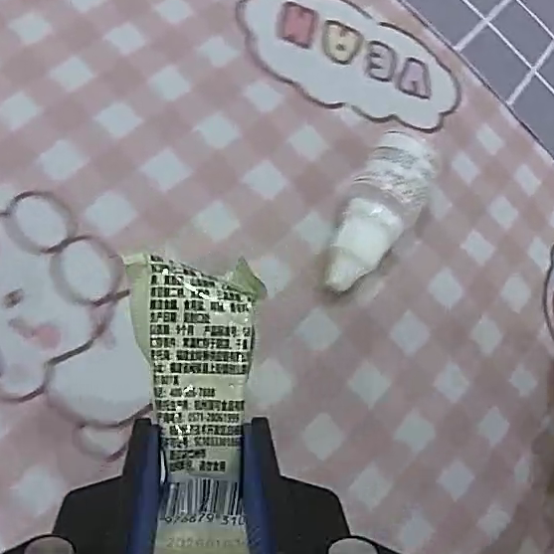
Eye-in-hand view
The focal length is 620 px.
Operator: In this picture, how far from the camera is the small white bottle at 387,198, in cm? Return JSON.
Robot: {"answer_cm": 19.3}
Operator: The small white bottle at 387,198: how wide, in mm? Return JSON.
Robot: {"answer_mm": 23}
